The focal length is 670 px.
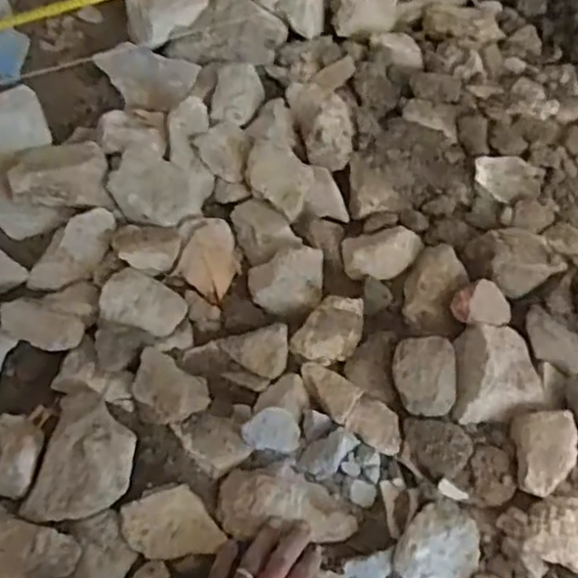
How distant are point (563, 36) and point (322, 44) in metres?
0.337

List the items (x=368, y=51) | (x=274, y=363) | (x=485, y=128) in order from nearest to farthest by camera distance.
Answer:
(x=274, y=363) → (x=485, y=128) → (x=368, y=51)

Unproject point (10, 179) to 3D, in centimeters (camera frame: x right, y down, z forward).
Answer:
(-30.8, -12.1, 75.5)

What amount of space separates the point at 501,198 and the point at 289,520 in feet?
1.432

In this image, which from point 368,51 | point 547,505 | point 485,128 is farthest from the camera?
point 368,51

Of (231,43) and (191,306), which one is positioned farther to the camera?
(231,43)

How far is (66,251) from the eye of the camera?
76.1cm

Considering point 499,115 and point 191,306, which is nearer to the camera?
point 191,306

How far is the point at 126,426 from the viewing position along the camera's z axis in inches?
26.24

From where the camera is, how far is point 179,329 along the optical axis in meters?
0.720

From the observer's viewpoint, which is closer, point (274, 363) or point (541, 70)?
point (274, 363)

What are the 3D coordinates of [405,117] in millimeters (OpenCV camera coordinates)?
(147, -216, 846)

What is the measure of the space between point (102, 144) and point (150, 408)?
0.363 meters

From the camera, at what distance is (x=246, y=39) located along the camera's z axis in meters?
0.901

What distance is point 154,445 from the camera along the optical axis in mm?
654

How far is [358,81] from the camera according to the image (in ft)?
2.873

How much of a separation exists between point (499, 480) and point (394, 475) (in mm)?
99

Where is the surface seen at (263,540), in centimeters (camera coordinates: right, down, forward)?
(-2.2, 22.1, 58.5)

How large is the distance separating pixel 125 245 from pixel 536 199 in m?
0.473

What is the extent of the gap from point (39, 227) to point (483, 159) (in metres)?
0.531

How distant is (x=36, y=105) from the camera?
33.30 inches

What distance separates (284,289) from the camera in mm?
712

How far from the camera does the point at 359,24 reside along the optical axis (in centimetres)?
96.0
